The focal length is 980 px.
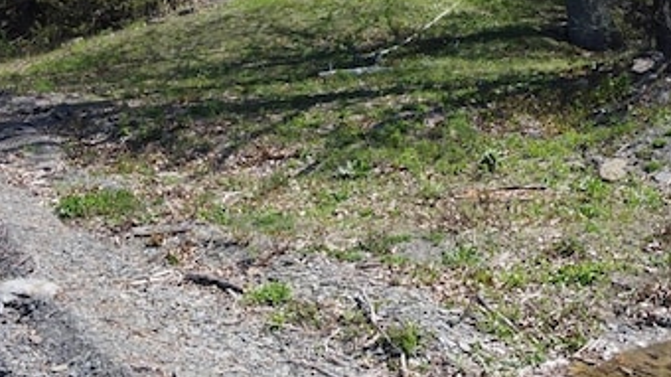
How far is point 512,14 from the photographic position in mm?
22155

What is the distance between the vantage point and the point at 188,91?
57.1 feet

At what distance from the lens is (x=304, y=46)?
20440mm

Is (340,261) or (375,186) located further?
(375,186)

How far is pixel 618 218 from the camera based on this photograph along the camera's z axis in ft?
31.8

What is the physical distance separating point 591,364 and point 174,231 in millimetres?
4682

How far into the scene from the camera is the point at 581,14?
19900mm

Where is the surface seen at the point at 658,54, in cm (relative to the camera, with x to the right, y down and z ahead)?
(510, -212, 1520)

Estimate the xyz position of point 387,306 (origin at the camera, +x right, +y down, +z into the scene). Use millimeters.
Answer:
(416, 934, 7751)

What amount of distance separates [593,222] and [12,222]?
20.3 ft

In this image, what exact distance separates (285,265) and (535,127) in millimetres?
5661

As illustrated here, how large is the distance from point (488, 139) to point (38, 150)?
6710 mm

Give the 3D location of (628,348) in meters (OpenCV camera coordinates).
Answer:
(2.27, 1.24, 7.54)

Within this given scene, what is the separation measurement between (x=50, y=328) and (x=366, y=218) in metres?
3.56

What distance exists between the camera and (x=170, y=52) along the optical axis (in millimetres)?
21585

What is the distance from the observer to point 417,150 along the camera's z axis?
40.6ft

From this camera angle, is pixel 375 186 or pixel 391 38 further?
pixel 391 38

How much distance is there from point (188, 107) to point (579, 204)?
7.77 metres

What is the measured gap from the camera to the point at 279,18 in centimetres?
2281

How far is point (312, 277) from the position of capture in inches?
336

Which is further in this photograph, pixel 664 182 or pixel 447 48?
pixel 447 48

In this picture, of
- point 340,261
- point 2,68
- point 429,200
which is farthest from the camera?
point 2,68

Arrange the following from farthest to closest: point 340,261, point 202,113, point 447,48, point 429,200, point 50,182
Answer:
point 447,48 > point 202,113 > point 50,182 > point 429,200 > point 340,261
